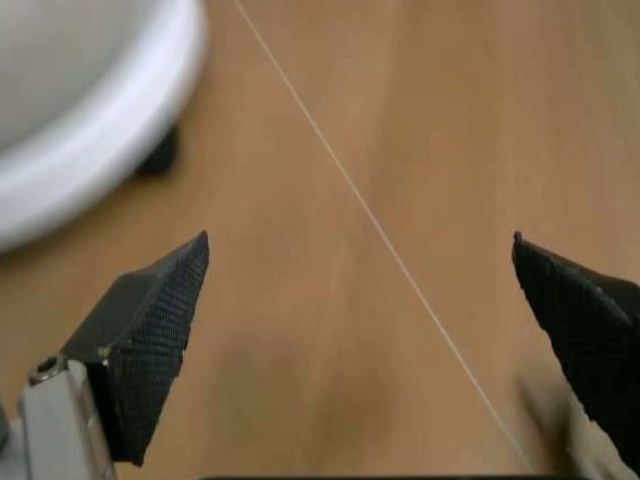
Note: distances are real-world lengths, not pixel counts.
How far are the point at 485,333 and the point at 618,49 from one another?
1.358 feet

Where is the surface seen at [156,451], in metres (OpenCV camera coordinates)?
(-0.142, 0.137, 0.303)

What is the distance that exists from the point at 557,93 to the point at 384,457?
1.400ft

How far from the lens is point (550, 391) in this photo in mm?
298

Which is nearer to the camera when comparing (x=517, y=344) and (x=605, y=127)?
(x=517, y=344)

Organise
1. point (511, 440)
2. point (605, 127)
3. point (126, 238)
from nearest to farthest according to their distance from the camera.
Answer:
point (511, 440)
point (126, 238)
point (605, 127)

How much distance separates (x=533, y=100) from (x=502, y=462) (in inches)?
14.09

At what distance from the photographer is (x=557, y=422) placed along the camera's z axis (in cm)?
28.7

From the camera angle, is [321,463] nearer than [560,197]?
Yes

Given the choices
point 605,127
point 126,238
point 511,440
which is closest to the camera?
point 511,440

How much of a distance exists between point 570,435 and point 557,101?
0.329 meters

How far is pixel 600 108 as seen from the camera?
0.442m

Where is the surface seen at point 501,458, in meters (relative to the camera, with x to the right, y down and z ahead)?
(0.145, 0.132, 0.278)

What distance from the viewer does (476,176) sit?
16.21 inches

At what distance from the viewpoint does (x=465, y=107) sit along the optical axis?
0.460m

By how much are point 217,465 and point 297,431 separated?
0.070 metres

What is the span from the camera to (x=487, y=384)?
30.5cm

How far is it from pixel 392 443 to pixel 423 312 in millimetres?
98

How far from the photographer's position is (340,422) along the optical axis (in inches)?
11.31

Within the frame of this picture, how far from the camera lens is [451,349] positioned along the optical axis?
322 mm

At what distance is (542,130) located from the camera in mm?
437

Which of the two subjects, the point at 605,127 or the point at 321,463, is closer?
the point at 321,463

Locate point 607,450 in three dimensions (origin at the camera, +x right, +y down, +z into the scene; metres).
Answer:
(0.227, 0.124, 0.271)
